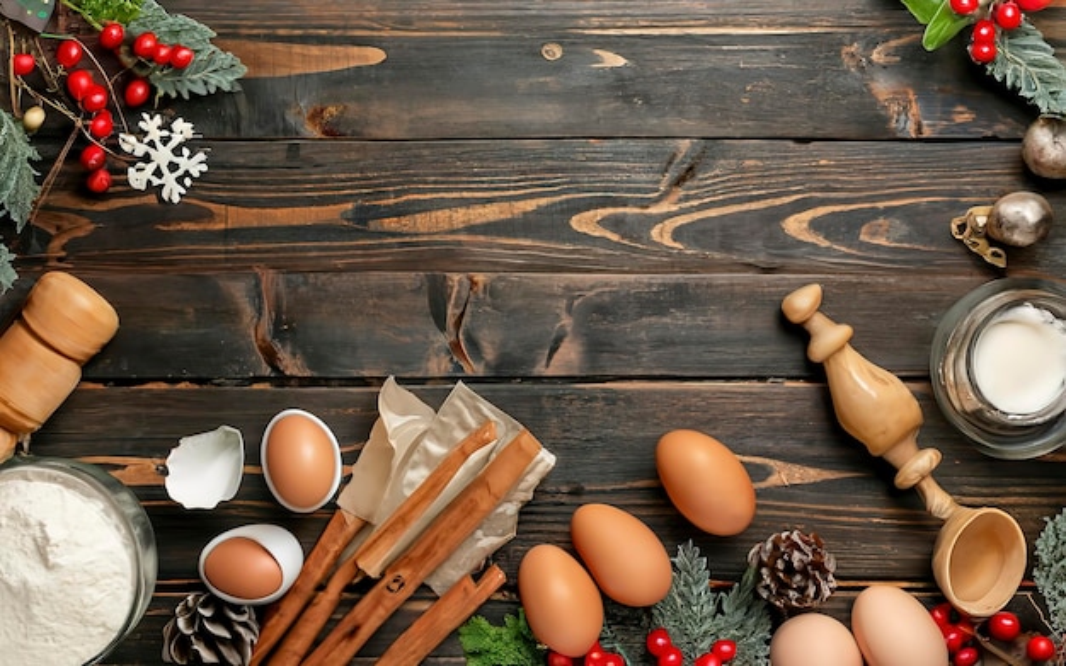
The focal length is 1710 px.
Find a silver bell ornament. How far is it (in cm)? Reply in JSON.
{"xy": [1005, 225], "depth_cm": 82.6}
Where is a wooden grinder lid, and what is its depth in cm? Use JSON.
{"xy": [70, 315], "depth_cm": 80.7}
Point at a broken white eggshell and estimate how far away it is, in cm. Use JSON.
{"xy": [251, 564], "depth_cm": 79.1}
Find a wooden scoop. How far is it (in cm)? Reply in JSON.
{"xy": [894, 438], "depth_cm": 81.8}
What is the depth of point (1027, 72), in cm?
83.2
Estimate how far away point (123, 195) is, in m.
0.836
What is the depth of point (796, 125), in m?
0.845
